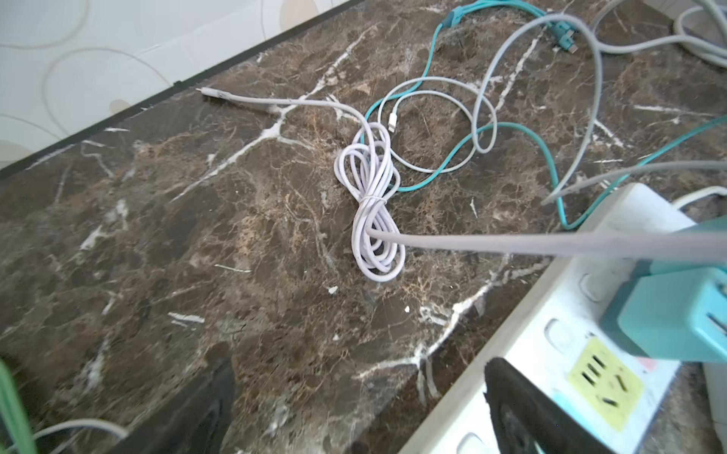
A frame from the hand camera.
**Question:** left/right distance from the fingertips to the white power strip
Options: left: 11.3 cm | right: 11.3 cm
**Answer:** right: 11.3 cm

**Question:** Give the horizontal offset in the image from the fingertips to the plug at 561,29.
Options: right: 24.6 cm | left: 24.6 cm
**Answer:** right: 24.6 cm

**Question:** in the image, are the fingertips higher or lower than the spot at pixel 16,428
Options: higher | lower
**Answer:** higher

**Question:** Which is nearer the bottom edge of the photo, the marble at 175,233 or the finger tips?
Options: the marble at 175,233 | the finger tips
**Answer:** the finger tips

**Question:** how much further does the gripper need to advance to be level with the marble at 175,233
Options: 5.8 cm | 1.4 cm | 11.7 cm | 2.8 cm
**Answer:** 11.7 cm

